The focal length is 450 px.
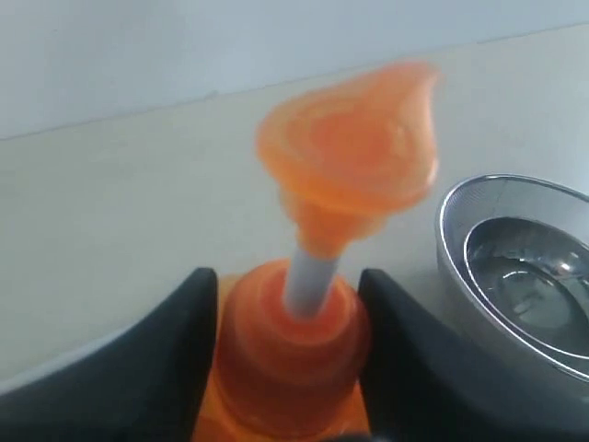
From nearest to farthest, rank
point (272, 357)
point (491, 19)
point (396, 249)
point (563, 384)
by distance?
point (272, 357), point (563, 384), point (396, 249), point (491, 19)

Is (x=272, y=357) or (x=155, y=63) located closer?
(x=272, y=357)

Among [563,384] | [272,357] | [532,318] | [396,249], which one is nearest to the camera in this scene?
[272,357]

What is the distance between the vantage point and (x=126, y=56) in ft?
1.65

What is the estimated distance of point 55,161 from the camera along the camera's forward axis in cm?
48.5

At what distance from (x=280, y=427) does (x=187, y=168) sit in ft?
1.39

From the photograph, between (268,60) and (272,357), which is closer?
(272,357)

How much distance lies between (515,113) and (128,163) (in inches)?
22.51

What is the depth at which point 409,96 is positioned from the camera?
675 millimetres

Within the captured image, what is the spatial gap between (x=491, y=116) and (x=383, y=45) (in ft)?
0.65

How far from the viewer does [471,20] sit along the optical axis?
79.7 centimetres

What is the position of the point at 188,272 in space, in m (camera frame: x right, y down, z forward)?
(-0.093, 0.064, 0.405)

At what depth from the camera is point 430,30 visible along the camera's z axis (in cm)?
75.6

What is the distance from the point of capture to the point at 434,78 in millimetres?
740

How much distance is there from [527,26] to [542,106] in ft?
0.87

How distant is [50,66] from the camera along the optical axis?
466 millimetres

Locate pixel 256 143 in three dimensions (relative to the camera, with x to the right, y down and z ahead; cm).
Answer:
(-4.0, -6.5, 50.9)

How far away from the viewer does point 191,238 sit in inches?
17.09

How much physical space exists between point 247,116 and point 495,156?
13.25 inches

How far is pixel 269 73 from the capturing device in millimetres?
633

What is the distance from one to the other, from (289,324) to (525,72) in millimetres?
870

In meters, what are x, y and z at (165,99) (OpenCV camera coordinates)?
(-0.159, -0.126, 0.571)

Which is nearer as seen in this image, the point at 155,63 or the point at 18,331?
the point at 18,331
